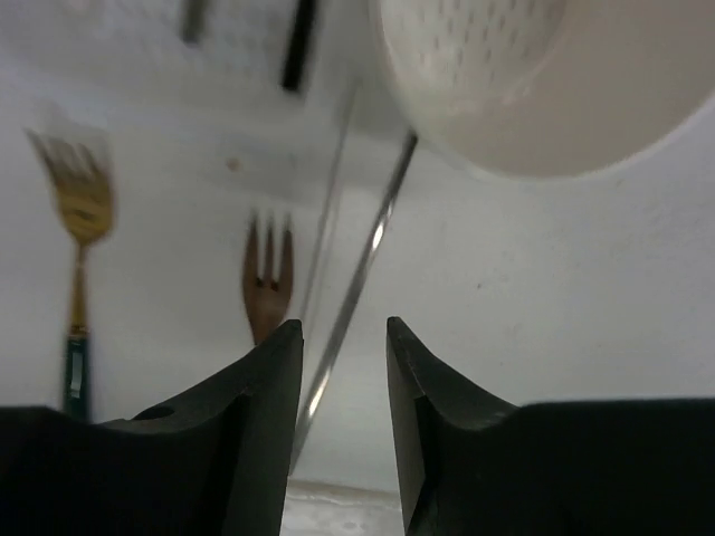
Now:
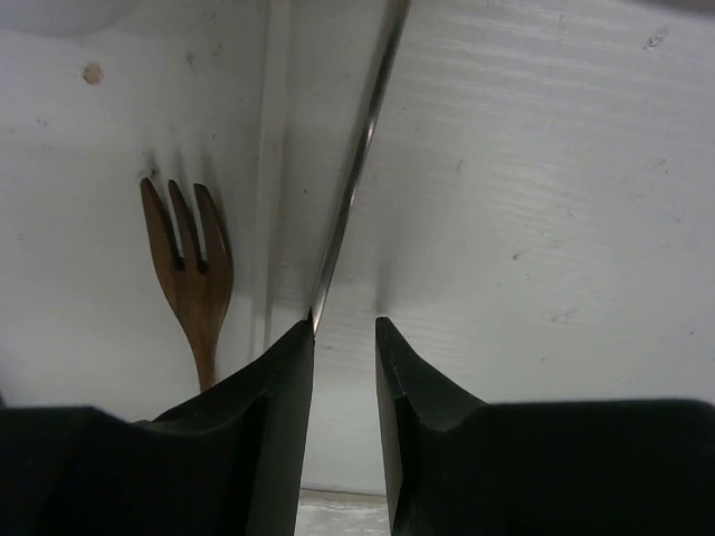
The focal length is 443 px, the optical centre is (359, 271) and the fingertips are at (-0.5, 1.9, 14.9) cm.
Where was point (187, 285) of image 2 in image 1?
[261, 298]
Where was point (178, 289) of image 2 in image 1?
[255, 301]
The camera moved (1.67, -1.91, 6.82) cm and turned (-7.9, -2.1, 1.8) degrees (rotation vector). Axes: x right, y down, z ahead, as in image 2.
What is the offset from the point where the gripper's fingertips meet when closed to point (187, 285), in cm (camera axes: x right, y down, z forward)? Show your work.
In image 1: (261, 298)
Lens distortion: small
With the camera's turn undone = (261, 298) rotated by (7.9, 2.1, -1.8) degrees = (278, 240)
Shift in x = 278 - 187 = 91 px
Pixels from centre = 278 - 359 = -81 px
Depth = (focal length · move right - pixels from centre · move ahead) / shift = (443 · 1.67 - (-81) · 6.82) / 91 = (739.81 - (-552.42)) / 91 = 1292.23 / 91 = 14.2 cm
Right of the camera = (x - centre x) · depth / focal length = (187 - 359) · 14.2 / 443 = -5.5 cm
Down from the camera = (y - centre y) · depth / focal length = (285 - 271) · 14.2 / 443 = 0.4 cm
Offset = (right, down, depth) - fingertips = (-5.5, 0.4, 14.2) - (-0.5, 1.9, 14.9) = (-5.0, -1.5, -0.7) cm
If I closed now, would that point be between the fingertips? no
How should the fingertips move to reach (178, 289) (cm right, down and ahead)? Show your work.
In image 1: (255, 301)
Lens distortion: small
With the camera's turn undone = (255, 301) rotated by (7.9, 2.1, -1.8) degrees = (272, 243)
Shift in x = 272 - 178 = 94 px
Pixels from centre = 272 - 359 = -87 px
Depth = (focal length · move right - pixels from centre · move ahead) / shift = (443 · 1.67 - (-87) · 6.82) / 94 = (739.81 - (-593.34)) / 94 = 1333.15 / 94 = 14.2 cm
Right of the camera = (x - centre x) · depth / focal length = (178 - 359) · 14.2 / 443 = -5.8 cm
Down from the camera = (y - centre y) · depth / focal length = (289 - 271) · 14.2 / 443 = 0.6 cm
Offset = (right, down, depth) - fingertips = (-5.8, 0.6, 14.2) - (-0.5, 1.9, 14.9) = (-5.3, -1.3, -0.7) cm
If I closed now, would that point be between the fingertips? no
